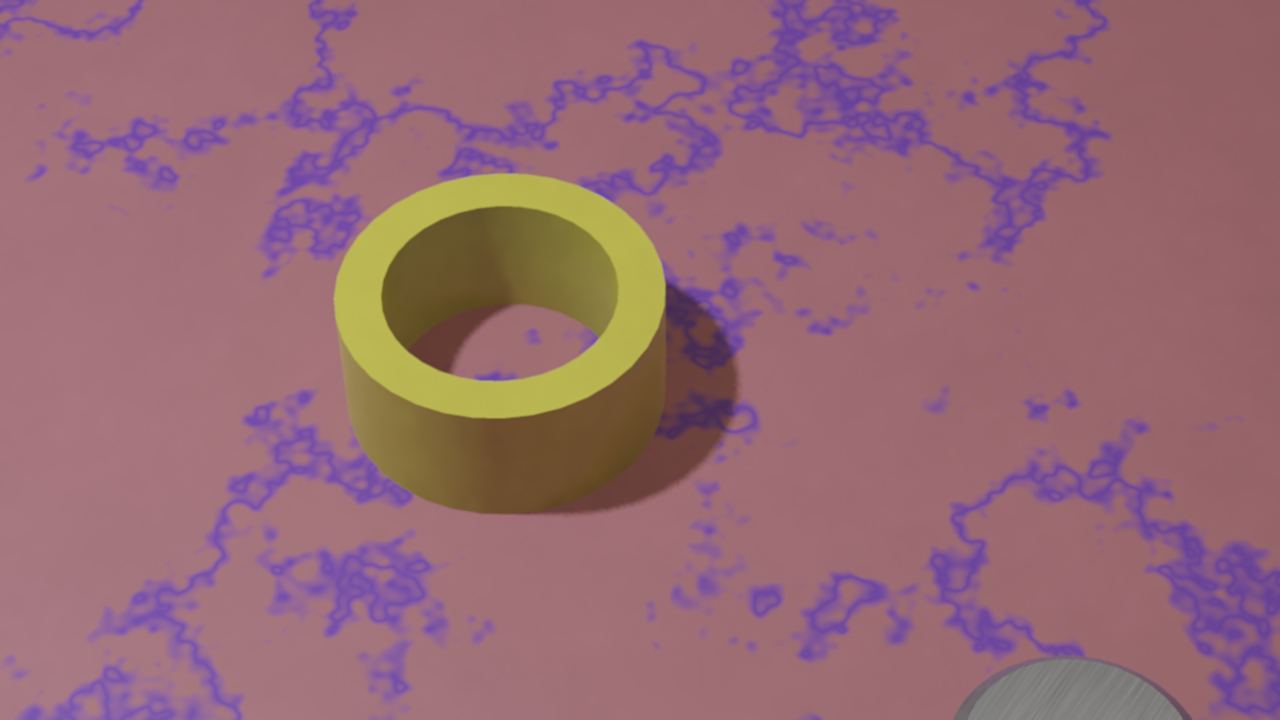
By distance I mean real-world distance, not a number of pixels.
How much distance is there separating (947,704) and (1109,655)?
5.4 centimetres

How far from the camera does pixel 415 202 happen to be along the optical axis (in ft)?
3.054

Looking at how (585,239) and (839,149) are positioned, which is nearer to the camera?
(585,239)

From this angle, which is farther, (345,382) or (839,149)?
(839,149)

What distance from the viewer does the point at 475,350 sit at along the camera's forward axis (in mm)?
952

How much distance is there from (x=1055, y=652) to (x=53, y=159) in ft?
1.315

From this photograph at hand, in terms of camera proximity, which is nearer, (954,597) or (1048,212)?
(954,597)

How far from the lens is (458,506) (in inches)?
35.67

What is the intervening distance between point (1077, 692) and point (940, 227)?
0.998 feet

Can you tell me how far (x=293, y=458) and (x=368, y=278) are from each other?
6.5 centimetres

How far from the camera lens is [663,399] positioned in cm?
93.2

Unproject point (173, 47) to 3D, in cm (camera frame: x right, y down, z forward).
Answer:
(-17.3, -11.6, 105.2)

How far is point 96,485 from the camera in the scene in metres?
0.916

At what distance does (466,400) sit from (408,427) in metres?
0.024

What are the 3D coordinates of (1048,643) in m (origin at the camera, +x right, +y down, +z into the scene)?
(0.126, 0.087, 0.871)

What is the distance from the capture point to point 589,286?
37.06 inches

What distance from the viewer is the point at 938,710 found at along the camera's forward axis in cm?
85.5

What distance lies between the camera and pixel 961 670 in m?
0.865

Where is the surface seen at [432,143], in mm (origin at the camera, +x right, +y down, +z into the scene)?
(-75, -78, 1017)

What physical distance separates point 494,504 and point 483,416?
0.141 ft

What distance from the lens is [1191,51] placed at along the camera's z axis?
3.430 ft
